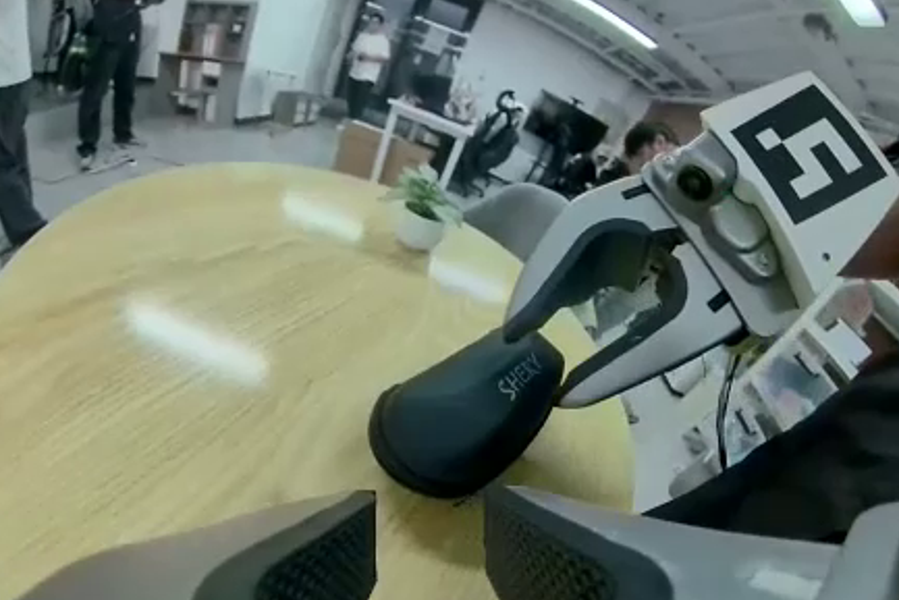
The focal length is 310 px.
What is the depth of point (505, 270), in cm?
42.8
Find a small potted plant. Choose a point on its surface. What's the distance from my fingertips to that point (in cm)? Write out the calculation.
Where the fingertips would meet: pixel (455, 476), depth ≈ 11.0 cm
Small potted plant: pixel (424, 212), depth ≈ 33.8 cm
Forward = object depth - fingertip depth = 33.8 - 11.0 = 22.8 cm
Right of the fingertips ≈ -1.8 cm
Down from the fingertips ≈ -18.8 cm
Distance = √(forward² + right² + down²) = √(22.8² + (-1.8)² + (-18.8)²) = 29.6 cm
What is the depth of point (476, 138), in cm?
244.0
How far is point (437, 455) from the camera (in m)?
0.132
